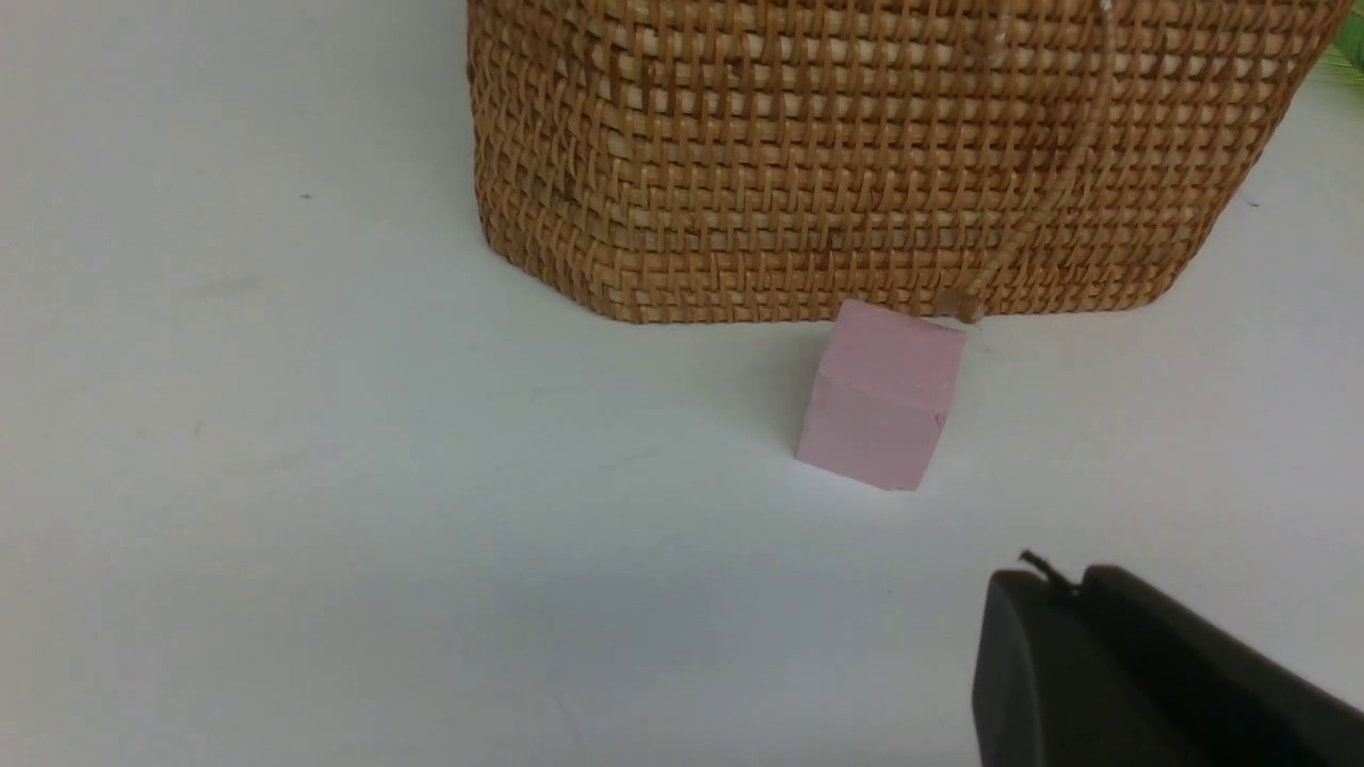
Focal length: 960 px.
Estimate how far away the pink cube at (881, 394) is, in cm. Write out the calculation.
Actual size ≈ 4.7 cm
Endpoints: (856, 479), (906, 315)
Size in pixels = √((906 − 856)² + (479 − 315)²) = 171 px
Distance from the camera = focal length × actual size ÷ size in pixels = 960 × 4.7 ÷ 171 = 26.4 cm
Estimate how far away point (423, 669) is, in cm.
21.7
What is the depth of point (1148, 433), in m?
0.29
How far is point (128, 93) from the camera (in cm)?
36.7
